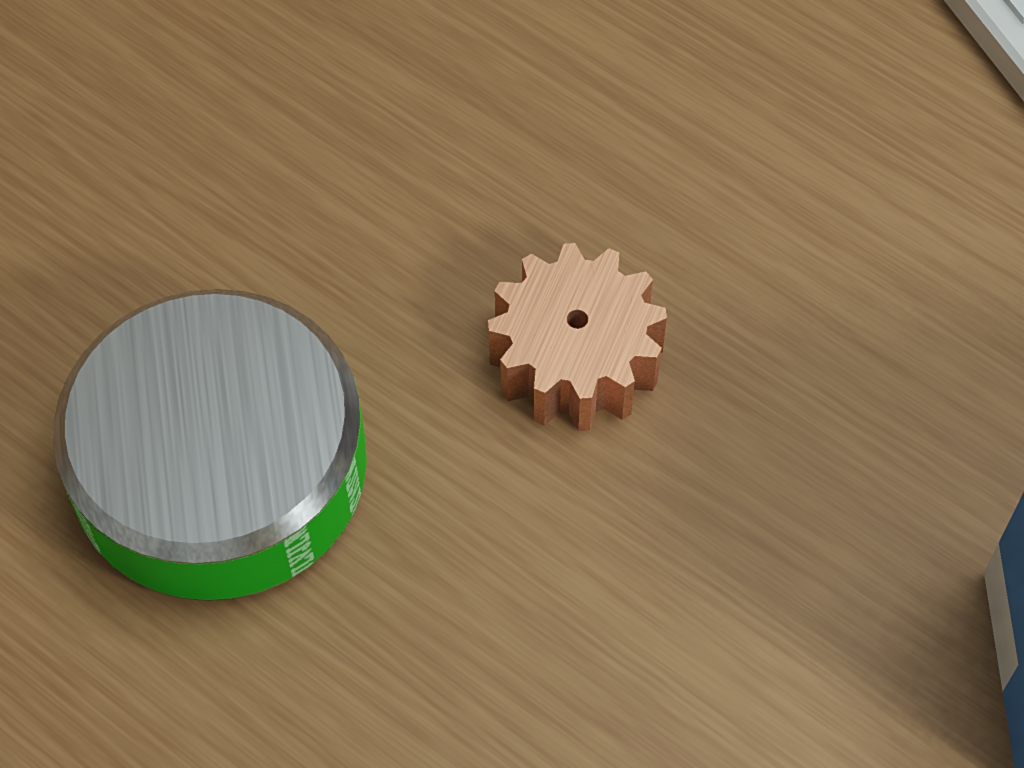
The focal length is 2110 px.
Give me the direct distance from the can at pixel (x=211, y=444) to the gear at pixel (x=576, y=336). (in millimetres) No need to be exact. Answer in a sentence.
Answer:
In the real scene, the can at pixel (x=211, y=444) and the gear at pixel (x=576, y=336) are separated by 110 millimetres, point to point.
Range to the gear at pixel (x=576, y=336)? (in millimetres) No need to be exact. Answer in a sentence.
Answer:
The gear at pixel (x=576, y=336) is at a depth of 607 millimetres.
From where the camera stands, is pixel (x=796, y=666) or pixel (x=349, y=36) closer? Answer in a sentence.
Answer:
In the comparison between pixel (x=796, y=666) and pixel (x=349, y=36), the closer to the camera is pixel (x=796, y=666).
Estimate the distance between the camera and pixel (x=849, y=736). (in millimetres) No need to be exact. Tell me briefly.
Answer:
Pixel (x=849, y=736) is at a depth of 572 millimetres.
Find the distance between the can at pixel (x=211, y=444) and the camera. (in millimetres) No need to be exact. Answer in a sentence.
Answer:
In this image, the depth of the can at pixel (x=211, y=444) is roughly 575 millimetres.
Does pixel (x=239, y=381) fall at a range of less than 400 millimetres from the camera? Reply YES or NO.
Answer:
NO
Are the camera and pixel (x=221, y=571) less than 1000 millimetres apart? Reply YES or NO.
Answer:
YES
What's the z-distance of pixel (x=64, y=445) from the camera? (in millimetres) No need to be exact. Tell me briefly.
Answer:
The z-distance from the camera to pixel (x=64, y=445) is 576 millimetres.
